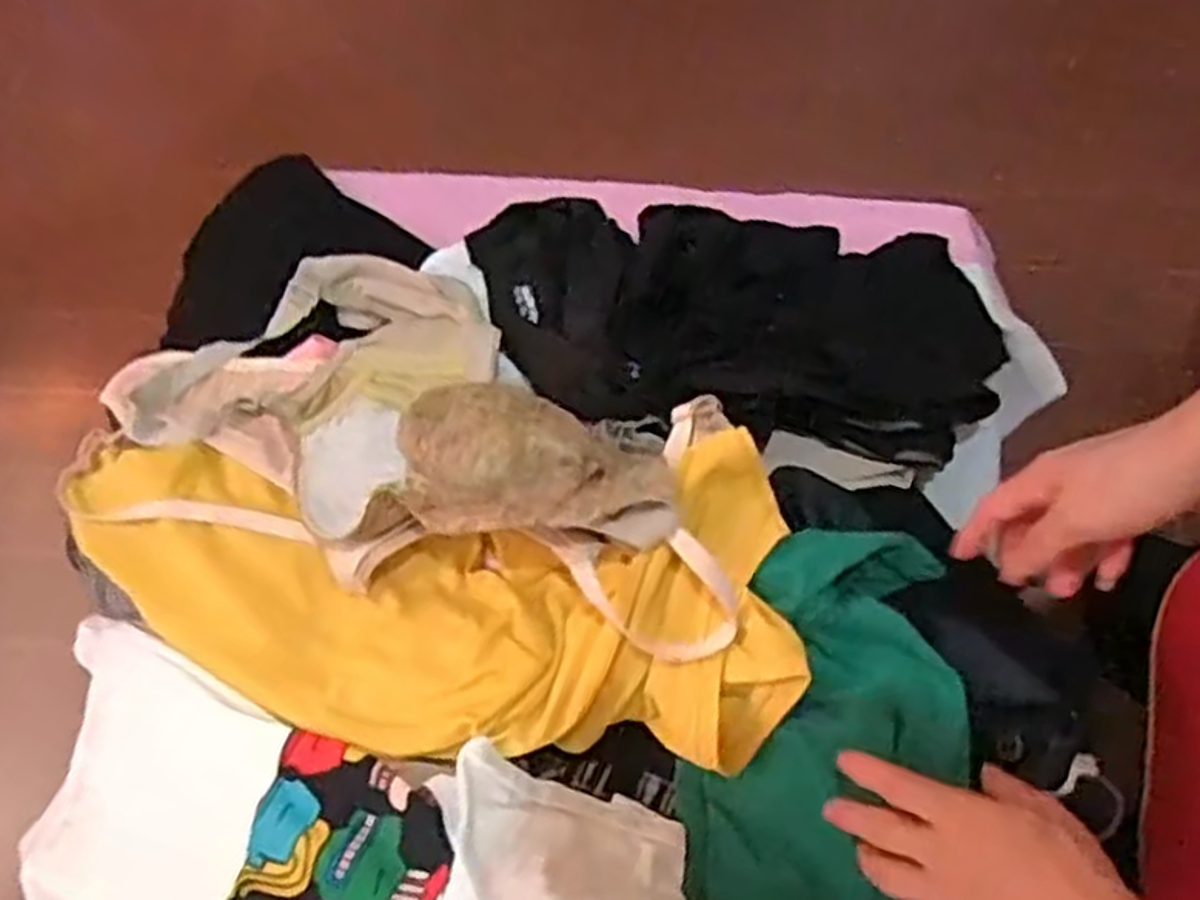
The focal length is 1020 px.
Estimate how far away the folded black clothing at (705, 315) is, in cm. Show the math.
Opposite edges: (486, 294), (1008, 356)
Real size ≈ 33.8 cm
Size in the image = √((1008 − 486)² + (356 − 294)²) = 526 px
Depth = focal length × real size ÷ size in the image = 1020 × 33.8 ÷ 526 = 65.5 cm
